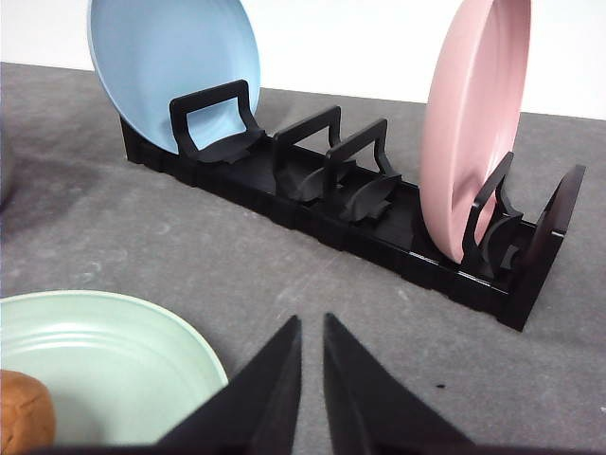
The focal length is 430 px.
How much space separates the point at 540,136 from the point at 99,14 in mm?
539

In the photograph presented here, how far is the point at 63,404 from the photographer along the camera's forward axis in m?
0.21

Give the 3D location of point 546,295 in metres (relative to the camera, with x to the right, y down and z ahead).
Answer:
(0.175, 0.051, 0.320)

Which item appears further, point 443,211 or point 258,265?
point 258,265

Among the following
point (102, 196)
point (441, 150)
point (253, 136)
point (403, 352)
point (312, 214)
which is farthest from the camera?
point (253, 136)

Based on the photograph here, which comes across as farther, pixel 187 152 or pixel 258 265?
pixel 187 152

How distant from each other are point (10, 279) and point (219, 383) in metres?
0.18

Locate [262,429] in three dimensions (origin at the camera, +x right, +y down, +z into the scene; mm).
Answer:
(-7, 29, 61)

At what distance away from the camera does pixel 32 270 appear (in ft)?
0.99

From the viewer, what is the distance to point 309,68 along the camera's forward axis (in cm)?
68.2

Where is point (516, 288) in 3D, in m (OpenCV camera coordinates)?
(0.133, 0.041, 0.279)

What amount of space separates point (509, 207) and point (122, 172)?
36.5 cm

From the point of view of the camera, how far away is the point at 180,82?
0.44 meters

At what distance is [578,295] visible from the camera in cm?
32.2

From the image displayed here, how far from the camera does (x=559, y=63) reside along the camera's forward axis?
0.62m

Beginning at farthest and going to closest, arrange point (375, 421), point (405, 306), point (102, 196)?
point (102, 196) > point (405, 306) > point (375, 421)

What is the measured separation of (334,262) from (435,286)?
0.253 feet

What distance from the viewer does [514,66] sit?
35.9 cm

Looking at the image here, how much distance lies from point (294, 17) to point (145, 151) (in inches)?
13.61

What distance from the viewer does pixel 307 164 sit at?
17.78 inches

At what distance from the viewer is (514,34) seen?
0.34 m

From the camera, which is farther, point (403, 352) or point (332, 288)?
point (332, 288)

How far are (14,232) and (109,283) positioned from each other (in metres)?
0.11
